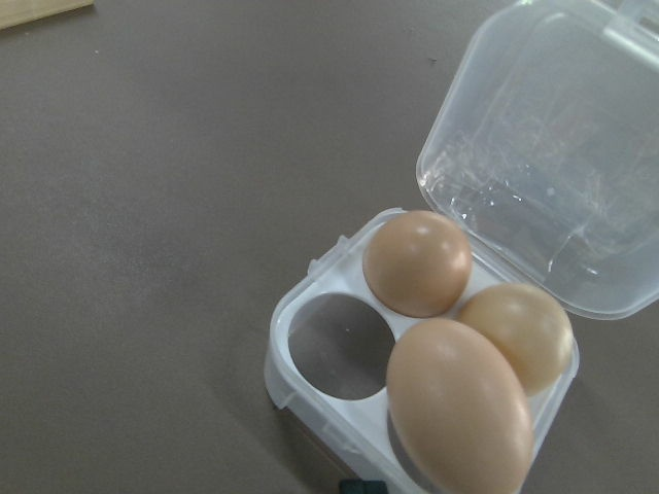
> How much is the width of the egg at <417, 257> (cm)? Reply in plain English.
The width across the egg at <417, 257> works out to 4 centimetres.
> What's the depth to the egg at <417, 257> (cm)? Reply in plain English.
The photo places the egg at <417, 257> at a depth of 18 centimetres.
